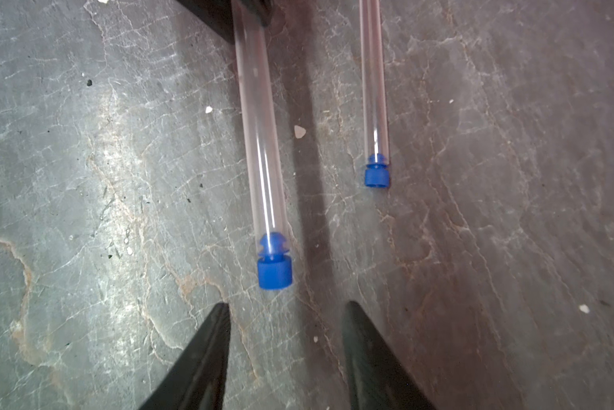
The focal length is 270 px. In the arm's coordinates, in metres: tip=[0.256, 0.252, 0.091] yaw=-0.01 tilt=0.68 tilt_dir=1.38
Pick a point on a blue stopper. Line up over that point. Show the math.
Blue stopper: at (275, 264)
Where the gripper would land: (266, 281)
Offset right in the image ≈ -0.002 m
Offset up in the image ≈ 0.017 m
Image right, in the arm's axes = (cos(yaw), sin(yaw)) = (cos(-0.01), sin(-0.01)) = (1.000, -0.010)
Image up, in the arm's axes = (-sin(yaw), cos(yaw)) = (0.010, 1.000)
Move = offset right × image right + offset up × image up = -0.002 × (1.000, -0.010) + 0.017 × (0.010, 1.000) = (-0.002, 0.017) m
Goal = tip + move = (0.256, 0.252) + (-0.002, 0.017) = (0.254, 0.269) m
Distance to move = √((-0.002)² + 0.017²) = 0.017 m
Lined up before the move (within 0.02 m)? 0.017 < 0.02, so yes
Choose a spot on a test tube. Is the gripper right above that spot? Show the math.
Test tube: at (373, 78)
Where the gripper would land: (266, 281)
Offset right in the image ≈ 0.075 m
Offset up in the image ≈ 0.132 m
Image right, in the arm's axes = (cos(yaw), sin(yaw)) = (cos(-0.01), sin(-0.01)) = (1.000, -0.010)
Image up, in the arm's axes = (-sin(yaw), cos(yaw)) = (0.010, 1.000)
Move = offset right × image right + offset up × image up = 0.075 × (1.000, -0.010) + 0.132 × (0.010, 1.000) = (0.076, 0.131) m
Goal = tip + move = (0.256, 0.252) + (0.076, 0.131) = (0.332, 0.383) m
Distance to move = √(0.076² + 0.131²) = 0.151 m
Lined up (within 0.02 m)? 0.151 ≥ 0.02, so no
